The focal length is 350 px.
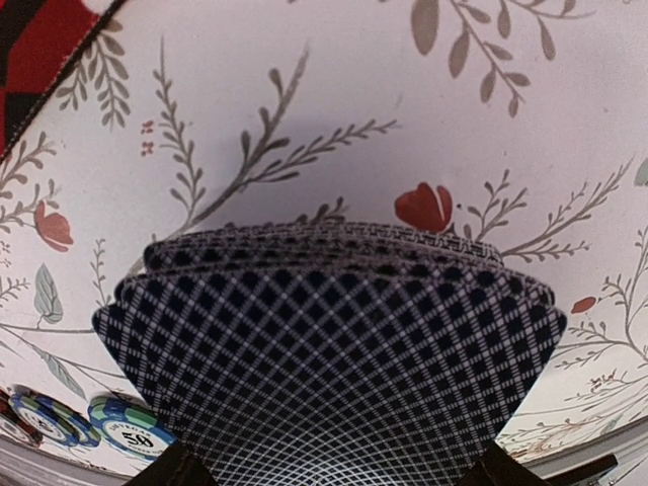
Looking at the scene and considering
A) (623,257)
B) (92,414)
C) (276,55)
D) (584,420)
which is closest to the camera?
(276,55)

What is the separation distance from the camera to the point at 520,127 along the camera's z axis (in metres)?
0.053

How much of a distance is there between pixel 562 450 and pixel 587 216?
0.534 feet

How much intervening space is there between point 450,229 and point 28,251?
3.93 inches

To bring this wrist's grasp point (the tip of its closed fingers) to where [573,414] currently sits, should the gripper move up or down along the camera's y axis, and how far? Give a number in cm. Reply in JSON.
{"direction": "down", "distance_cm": 2.5}

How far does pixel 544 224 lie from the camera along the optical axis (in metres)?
0.064

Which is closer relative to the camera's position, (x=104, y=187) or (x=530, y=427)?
(x=104, y=187)

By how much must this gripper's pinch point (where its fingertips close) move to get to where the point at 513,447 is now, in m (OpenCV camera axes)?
(0.085, 0.042, 0.030)

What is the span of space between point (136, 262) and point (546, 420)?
15.9cm

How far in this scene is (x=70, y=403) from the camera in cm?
10.3

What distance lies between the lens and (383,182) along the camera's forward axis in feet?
0.194

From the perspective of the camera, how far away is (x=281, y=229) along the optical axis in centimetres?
6.1

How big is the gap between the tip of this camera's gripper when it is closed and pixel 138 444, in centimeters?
7.9

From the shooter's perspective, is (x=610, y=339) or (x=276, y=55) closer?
(x=276, y=55)

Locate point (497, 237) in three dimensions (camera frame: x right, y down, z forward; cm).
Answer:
(3.5, -0.1, 6.5)

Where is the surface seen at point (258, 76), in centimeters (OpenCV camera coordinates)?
(-1.1, -2.6, 4.9)

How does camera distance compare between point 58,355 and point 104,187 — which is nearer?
point 104,187

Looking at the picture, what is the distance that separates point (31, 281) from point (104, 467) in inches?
5.87

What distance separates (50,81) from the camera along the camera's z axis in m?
0.042

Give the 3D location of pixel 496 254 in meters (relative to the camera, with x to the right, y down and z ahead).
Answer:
(0.036, 0.003, 0.067)

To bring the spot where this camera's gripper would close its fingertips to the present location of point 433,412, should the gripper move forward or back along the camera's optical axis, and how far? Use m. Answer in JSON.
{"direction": "back", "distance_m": 0.041}

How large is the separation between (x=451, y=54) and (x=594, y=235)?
5.6 centimetres

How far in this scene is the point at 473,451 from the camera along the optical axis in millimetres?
56

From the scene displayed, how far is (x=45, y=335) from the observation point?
3.20 inches

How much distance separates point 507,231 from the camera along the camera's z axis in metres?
0.064

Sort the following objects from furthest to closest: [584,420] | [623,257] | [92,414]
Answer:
[584,420] → [92,414] → [623,257]

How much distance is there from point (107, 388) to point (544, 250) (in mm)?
134
